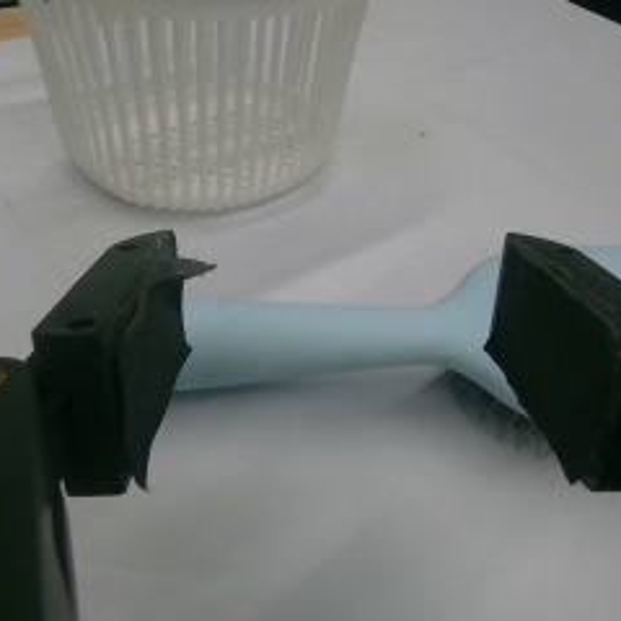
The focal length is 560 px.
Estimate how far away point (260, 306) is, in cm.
17.1
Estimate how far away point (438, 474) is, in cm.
17.3
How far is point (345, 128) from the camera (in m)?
0.312
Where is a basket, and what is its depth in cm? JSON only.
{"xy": [197, 84], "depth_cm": 19.5}
